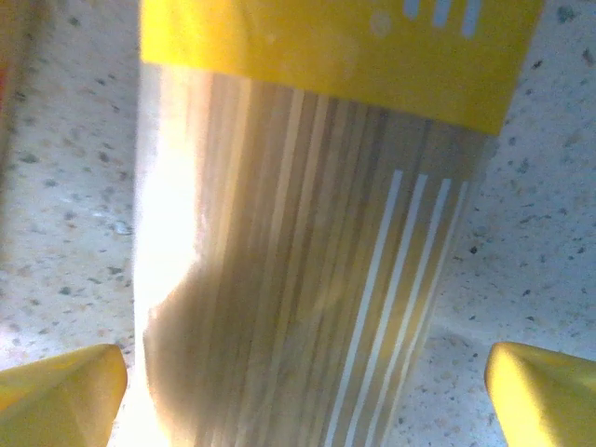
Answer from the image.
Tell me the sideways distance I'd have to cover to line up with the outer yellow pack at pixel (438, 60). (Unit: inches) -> right 0.9 inches
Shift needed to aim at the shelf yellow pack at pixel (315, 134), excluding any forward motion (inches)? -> right 0.1 inches, up 2.3 inches
